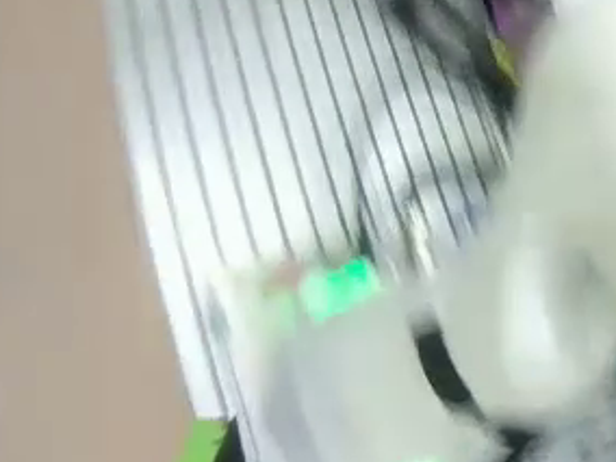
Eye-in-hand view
Check if the spot at pixel (x=200, y=90) is closer to camera than the spot at pixel (x=486, y=437).
Options: Yes | No
No
Report the depth value at the spot at pixel (x=296, y=100).
Options: 150.1 centimetres | 68.5 centimetres | 329.0 centimetres
68.5 centimetres
which of the spot at pixel (x=469, y=456) and the spot at pixel (x=562, y=385) does the camera see from farther away
Options: the spot at pixel (x=469, y=456) | the spot at pixel (x=562, y=385)
the spot at pixel (x=469, y=456)
What is the direct line distance between the spot at pixel (x=486, y=437) and the spot at pixel (x=562, y=385)?
Options: 8.8 centimetres | 2.9 centimetres | 5.1 centimetres | 15.2 centimetres
8.8 centimetres
Please compare the spot at pixel (x=74, y=354) and the spot at pixel (x=228, y=248) and say which is nearer to the camera.
Options: the spot at pixel (x=228, y=248) | the spot at pixel (x=74, y=354)
the spot at pixel (x=74, y=354)
